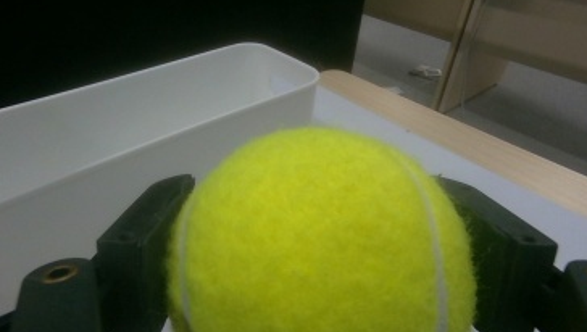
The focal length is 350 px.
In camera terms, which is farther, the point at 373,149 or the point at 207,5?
the point at 207,5

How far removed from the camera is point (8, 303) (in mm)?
181

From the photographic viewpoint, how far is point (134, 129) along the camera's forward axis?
0.271m

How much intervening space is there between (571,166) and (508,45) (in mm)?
547

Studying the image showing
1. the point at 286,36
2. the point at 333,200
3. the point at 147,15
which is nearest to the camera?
the point at 333,200

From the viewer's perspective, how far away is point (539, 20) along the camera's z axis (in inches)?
50.44

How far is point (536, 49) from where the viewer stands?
1.325 meters

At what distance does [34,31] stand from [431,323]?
969mm

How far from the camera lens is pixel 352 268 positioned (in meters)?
0.051

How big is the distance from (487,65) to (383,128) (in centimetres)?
165.5

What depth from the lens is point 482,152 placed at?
393 millimetres

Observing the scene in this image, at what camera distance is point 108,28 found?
0.829 m

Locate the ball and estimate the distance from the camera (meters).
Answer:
[323, 249], 0.052 meters

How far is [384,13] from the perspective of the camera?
1684mm

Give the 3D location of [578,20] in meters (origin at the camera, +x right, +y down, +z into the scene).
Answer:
(0.942, -0.484, 1.212)

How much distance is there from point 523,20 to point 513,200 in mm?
1319

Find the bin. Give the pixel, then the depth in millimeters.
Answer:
[97, 141], 255 millimeters

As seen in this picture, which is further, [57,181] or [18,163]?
[18,163]

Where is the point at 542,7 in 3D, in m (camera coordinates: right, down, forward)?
(0.860, -0.549, 1.256)
